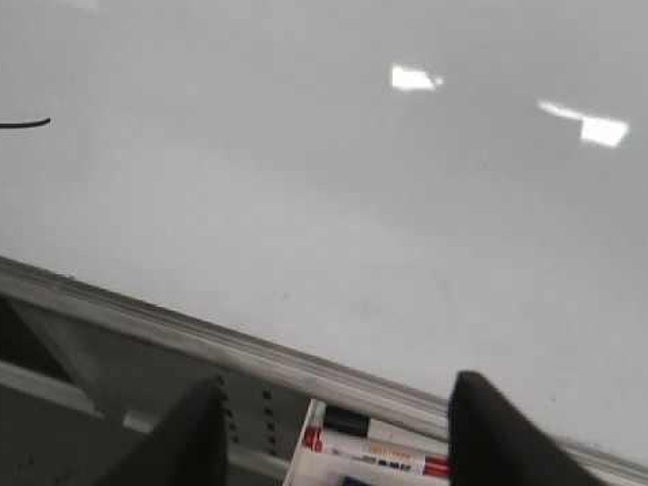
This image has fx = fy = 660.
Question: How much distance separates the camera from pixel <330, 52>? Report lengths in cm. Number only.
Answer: 27.1

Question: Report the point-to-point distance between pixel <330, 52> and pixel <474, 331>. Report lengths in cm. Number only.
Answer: 13.5

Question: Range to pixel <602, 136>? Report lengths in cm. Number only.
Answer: 25.8

